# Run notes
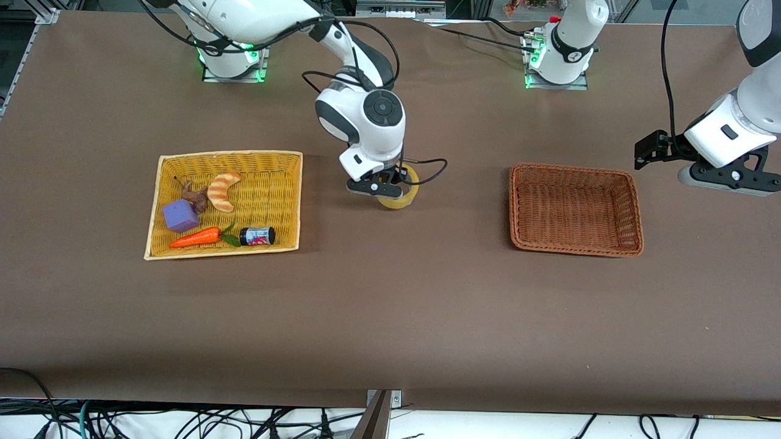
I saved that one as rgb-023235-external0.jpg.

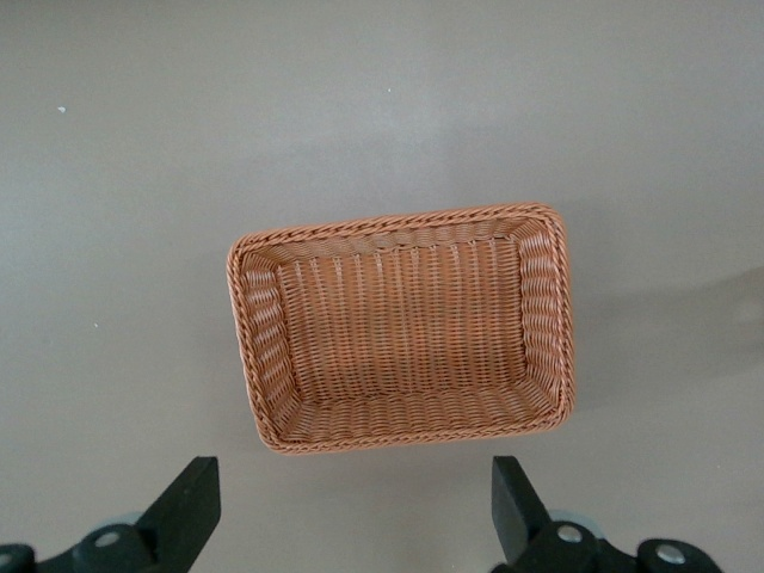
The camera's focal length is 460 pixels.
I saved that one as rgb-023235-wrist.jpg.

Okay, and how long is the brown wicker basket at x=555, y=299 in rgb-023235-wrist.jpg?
33.6 cm.

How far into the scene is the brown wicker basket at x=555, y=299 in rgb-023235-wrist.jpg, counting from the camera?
46.7 cm.

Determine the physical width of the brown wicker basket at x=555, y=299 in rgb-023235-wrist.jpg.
23.8 cm.

